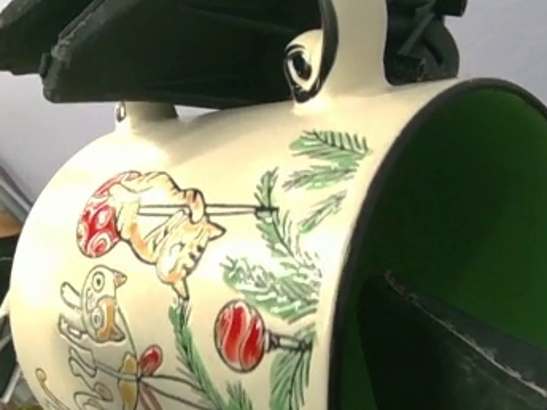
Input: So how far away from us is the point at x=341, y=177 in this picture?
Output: 11.2 cm
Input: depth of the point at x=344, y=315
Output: 10.4 cm
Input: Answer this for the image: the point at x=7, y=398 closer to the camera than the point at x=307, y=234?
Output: No
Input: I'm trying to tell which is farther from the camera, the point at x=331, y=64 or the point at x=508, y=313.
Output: The point at x=508, y=313
